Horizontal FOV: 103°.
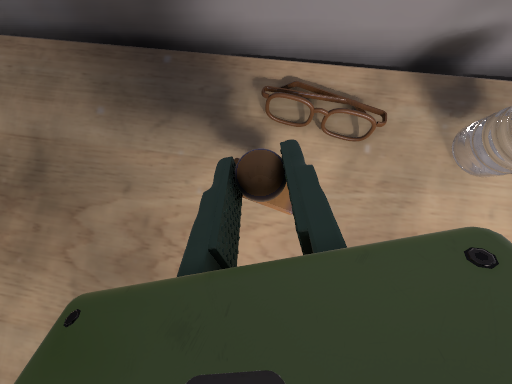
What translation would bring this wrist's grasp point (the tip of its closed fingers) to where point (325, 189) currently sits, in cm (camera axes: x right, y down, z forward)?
(7.8, 2.4, 9.4)

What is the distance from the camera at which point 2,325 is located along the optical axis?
244 mm

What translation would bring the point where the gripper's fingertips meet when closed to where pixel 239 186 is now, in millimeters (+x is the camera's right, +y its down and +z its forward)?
(-12, 24, -29)

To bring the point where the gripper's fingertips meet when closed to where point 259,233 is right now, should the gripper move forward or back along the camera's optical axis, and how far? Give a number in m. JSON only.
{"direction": "forward", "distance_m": 0.093}

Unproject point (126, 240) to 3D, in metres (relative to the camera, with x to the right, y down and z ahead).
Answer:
(-0.156, 0.059, 0.246)

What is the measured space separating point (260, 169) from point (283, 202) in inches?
2.54

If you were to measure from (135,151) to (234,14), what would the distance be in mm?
199

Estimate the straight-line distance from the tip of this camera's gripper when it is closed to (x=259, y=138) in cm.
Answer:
11.3

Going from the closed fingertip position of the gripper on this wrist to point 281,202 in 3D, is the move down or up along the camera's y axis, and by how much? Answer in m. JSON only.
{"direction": "down", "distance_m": 0.035}

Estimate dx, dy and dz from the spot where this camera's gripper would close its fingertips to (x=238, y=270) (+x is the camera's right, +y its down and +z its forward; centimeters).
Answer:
(-0.7, 4.7, -9.3)

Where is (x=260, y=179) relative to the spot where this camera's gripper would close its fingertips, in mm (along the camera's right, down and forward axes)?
(0, 20, -36)

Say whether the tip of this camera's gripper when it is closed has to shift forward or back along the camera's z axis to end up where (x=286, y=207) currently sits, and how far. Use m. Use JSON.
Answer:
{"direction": "forward", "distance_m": 0.019}

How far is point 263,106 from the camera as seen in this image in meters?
0.254

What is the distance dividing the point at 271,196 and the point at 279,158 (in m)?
0.022

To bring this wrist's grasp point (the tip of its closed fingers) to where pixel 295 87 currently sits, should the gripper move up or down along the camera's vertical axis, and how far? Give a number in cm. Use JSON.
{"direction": "up", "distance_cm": 10.3}

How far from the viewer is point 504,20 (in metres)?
0.197

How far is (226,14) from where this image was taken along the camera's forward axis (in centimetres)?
23.2

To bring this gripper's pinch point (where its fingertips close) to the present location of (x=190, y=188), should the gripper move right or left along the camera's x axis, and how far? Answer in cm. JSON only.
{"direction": "left", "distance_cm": 8.3}

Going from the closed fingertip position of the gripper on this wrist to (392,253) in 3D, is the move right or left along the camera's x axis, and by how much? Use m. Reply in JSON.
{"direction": "right", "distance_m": 0.025}

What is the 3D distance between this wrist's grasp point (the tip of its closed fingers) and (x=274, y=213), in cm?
11.0
